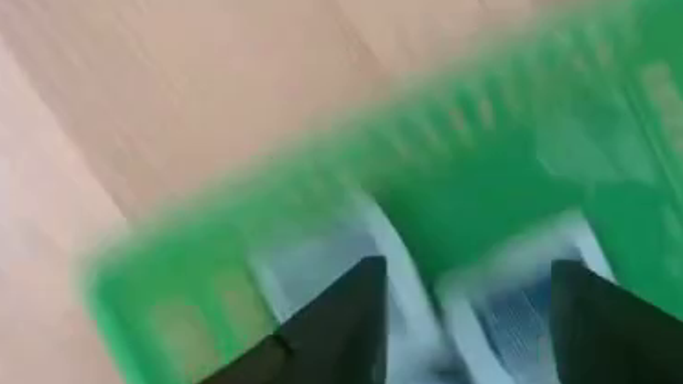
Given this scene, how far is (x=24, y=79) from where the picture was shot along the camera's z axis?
202mm

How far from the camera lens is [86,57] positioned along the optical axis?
0.20 meters

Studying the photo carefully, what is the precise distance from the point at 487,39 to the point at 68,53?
5.12 inches

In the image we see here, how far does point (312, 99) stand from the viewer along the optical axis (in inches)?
7.09

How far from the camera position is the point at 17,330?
209mm

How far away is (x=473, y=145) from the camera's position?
0.17m

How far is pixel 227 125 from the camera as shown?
0.19 meters

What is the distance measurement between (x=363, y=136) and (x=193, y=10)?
0.212 feet

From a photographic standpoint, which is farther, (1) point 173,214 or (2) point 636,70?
(1) point 173,214

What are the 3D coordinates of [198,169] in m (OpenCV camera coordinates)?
(-0.043, -0.007, 0.190)

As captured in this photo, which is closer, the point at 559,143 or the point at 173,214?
the point at 559,143

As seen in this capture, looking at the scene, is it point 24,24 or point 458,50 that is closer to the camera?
point 458,50

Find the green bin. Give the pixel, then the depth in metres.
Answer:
(568, 180), 0.160 metres

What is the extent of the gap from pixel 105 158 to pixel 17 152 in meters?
0.03

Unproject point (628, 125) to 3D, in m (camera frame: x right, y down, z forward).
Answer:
(0.079, -0.018, 0.154)

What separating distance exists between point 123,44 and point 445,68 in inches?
3.93

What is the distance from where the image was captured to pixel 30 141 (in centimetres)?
20.3

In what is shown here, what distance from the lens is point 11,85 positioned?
0.20 meters
